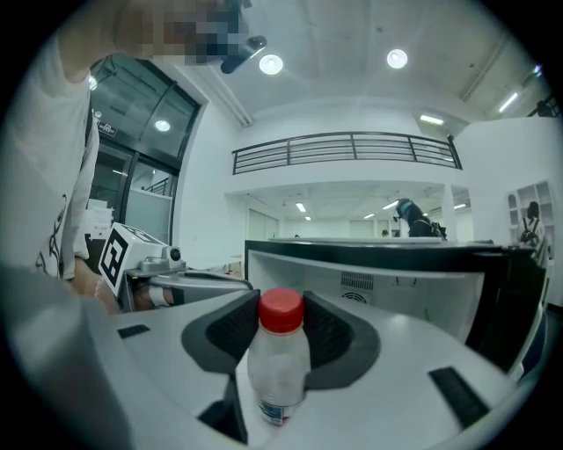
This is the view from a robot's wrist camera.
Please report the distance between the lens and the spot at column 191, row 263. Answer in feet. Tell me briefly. About 6.8 feet.
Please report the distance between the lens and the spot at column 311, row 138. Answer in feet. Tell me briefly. About 9.4 feet.
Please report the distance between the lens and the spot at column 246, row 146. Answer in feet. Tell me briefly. About 11.1 feet.
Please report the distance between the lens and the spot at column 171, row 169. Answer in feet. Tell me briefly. About 6.6 feet.
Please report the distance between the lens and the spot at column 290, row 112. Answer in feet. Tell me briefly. About 10.3 feet.
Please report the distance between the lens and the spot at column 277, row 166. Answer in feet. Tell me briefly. About 9.6 feet.
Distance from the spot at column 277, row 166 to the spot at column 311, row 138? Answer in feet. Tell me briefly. About 3.7 feet.
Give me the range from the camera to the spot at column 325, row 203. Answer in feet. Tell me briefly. Approximately 15.3 feet.
